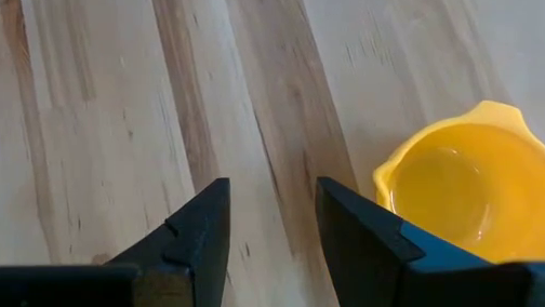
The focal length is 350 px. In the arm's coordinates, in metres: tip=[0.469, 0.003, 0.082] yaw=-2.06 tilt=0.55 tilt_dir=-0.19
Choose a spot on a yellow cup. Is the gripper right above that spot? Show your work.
Yellow cup: pixel (473, 181)
Going straight down, the gripper lands at: (291, 190)
Error right in the image ≈ 0.092 m
Error up in the image ≈ 0.005 m
Image right, in the arm's axes = (cos(yaw), sin(yaw)) = (cos(-2.06), sin(-2.06)) = (-0.470, -0.883)
Image up, in the arm's axes = (-sin(yaw), cos(yaw)) = (0.883, -0.470)
Move = error right × image right + error up × image up = 0.092 × (-0.470, -0.883) + 0.005 × (0.883, -0.470) = (-0.039, -0.084) m
New position = tip + move = (0.469, 0.003) + (-0.039, -0.084) = (0.430, -0.081) m
Length of the move = √((-0.039)² + (-0.084)²) = 0.093 m
Lined up (within 0.02 m)? 0.093 ≥ 0.02, so no
